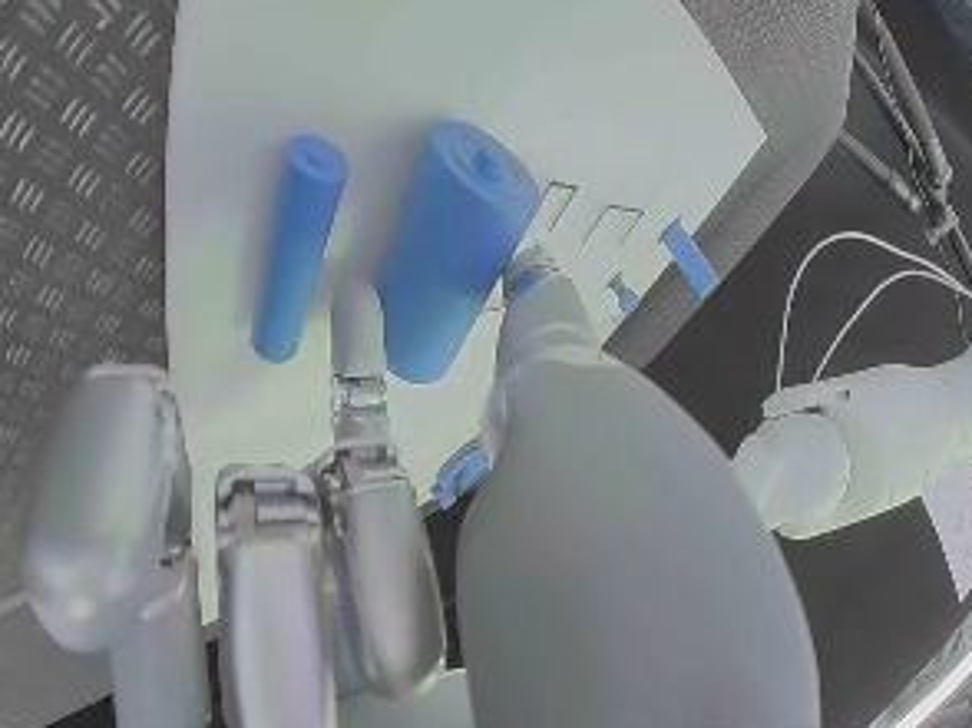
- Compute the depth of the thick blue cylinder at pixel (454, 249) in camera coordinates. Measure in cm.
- Looks like 11.0 cm.
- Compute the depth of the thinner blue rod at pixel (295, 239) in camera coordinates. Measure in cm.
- Looks like 9.3 cm.
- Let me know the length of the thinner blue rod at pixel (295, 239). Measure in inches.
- I'd say 1.9 in.
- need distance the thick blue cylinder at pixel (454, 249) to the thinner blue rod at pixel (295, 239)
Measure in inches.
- Roughly 1.5 in.
